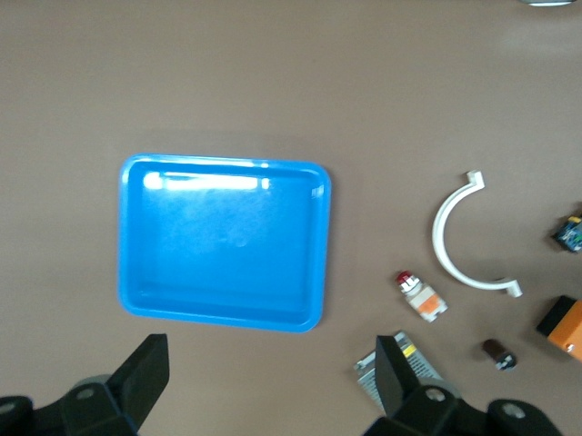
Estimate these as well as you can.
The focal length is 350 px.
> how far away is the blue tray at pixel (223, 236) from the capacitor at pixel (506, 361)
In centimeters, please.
About 46.5 centimeters.
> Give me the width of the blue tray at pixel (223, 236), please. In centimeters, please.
About 33.3 centimeters.
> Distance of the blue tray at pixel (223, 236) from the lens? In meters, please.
About 0.580 meters.
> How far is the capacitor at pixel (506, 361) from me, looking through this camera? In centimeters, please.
About 50.6 centimeters.
